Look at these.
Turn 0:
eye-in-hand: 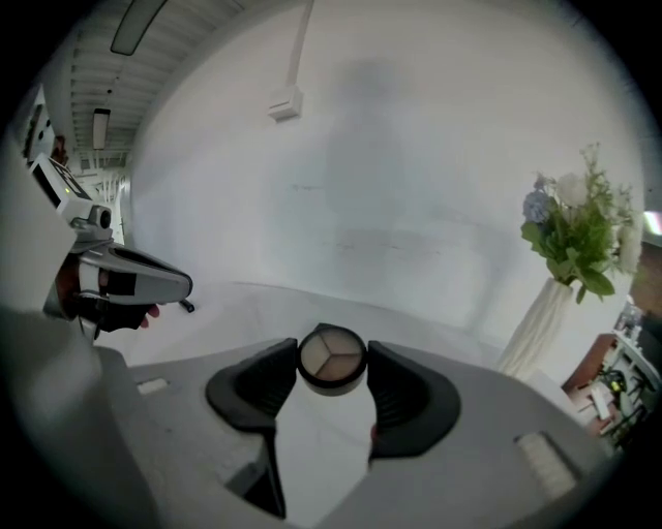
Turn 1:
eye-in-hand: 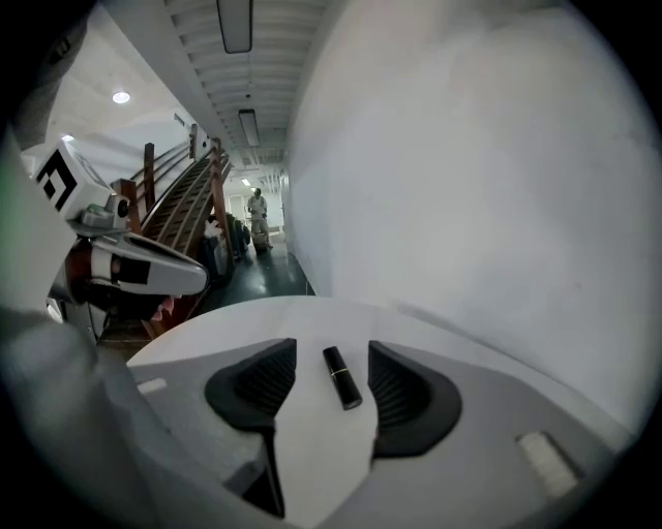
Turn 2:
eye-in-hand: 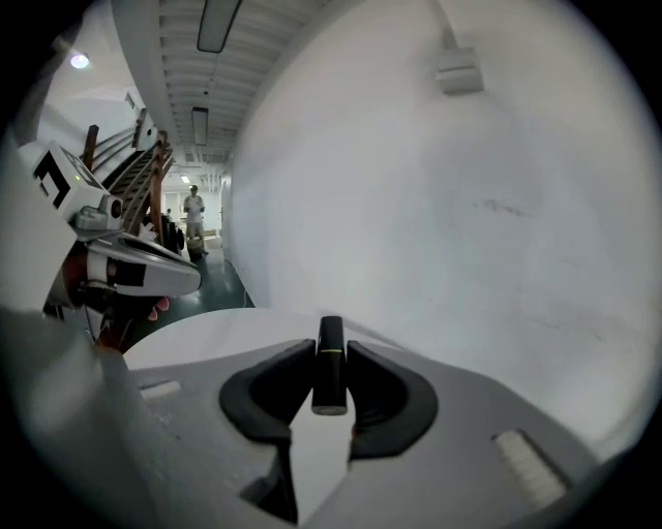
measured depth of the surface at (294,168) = 59.9 cm
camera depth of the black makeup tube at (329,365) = 9.7 cm
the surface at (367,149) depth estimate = 33.0 cm
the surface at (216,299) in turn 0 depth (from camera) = 39.8 cm
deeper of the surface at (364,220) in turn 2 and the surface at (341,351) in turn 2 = the surface at (364,220) in turn 2
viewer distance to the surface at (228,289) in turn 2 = 171.9 cm
